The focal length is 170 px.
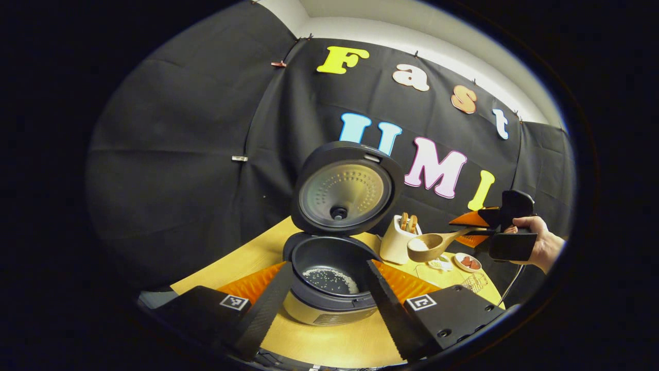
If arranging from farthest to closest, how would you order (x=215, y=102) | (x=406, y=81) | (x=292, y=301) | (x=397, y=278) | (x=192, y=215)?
(x=406, y=81) → (x=192, y=215) → (x=215, y=102) → (x=292, y=301) → (x=397, y=278)

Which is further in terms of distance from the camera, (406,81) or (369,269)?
(406,81)

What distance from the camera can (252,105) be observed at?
752 mm

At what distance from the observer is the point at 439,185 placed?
0.767 meters

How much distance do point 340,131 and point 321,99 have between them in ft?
0.853

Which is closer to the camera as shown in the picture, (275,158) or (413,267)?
(413,267)

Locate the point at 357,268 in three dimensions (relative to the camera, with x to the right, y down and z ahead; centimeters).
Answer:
(6.9, 23.4, 37.8)

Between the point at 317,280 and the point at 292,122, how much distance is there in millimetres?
856

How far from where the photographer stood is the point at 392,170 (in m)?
0.308

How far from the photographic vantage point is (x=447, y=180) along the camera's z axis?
748mm

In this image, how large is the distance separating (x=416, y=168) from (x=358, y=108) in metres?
0.485

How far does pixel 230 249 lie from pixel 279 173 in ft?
2.235

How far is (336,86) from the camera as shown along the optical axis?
2.581 feet

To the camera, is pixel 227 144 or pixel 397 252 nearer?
pixel 397 252

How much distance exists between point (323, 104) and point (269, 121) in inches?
13.21

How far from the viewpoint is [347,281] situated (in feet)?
1.195

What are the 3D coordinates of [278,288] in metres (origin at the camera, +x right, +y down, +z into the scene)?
(-0.038, 0.083, 0.096)

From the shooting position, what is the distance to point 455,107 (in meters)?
0.661

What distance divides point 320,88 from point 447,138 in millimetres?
803

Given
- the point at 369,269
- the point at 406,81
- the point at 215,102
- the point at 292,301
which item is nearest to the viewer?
the point at 369,269

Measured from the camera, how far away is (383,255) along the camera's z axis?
59.2cm

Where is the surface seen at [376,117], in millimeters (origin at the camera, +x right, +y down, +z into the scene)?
(247, -438, 789)

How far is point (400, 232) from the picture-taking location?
551 mm
